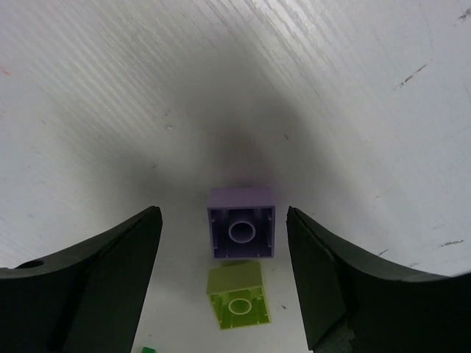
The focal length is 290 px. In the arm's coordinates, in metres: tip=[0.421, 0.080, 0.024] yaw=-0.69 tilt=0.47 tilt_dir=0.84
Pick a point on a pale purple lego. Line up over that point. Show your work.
Pale purple lego: pixel (241, 212)
Where the gripper would land: (223, 212)
Gap right in the picture ≈ 0.009 m
Gap up in the picture ≈ 0.005 m
Picture right, in the arm's axes = (cos(yaw), sin(yaw)) = (cos(-0.69), sin(-0.69)) = (0.771, -0.637)
Picture up, in the arm's axes = (-sin(yaw), cos(yaw)) = (0.637, 0.771)
Move = gap right × picture right + gap up × picture up = 0.009 × (0.771, -0.637) + 0.005 × (0.637, 0.771) = (0.010, -0.002) m
New position = tip + move = (0.421, 0.080) + (0.010, -0.002) = (0.431, 0.078) m
Distance to move = √(0.010² + (-0.002)²) = 0.010 m
Lined up to begin with (within 0.02 m)? 0.010 < 0.02, so yes
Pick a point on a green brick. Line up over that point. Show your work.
Green brick: pixel (234, 290)
Where the gripper would land: (223, 212)
Gap right in the picture ≈ 0.006 m
Gap up in the picture ≈ -0.043 m
Picture right, in the arm's axes = (cos(yaw), sin(yaw)) = (cos(-0.69), sin(-0.69)) = (0.771, -0.637)
Picture up, in the arm's axes = (-sin(yaw), cos(yaw)) = (0.637, 0.771)
Move = gap right × picture right + gap up × picture up = 0.006 × (0.771, -0.637) + (-0.043) × (0.637, 0.771) = (-0.023, -0.037) m
New position = tip + move = (0.421, 0.080) + (-0.023, -0.037) = (0.398, 0.043) m
Distance to move = √((-0.023)² + (-0.037)²) = 0.044 m
Lined up to begin with (within 0.02 m)? 0.044 ≥ 0.02, so no
